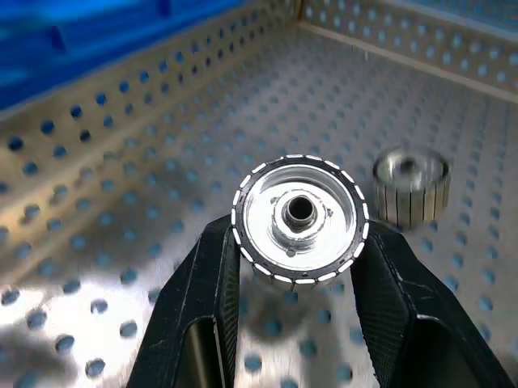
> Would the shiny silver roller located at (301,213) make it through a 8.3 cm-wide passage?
Yes
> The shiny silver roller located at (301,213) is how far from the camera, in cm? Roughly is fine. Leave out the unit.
9
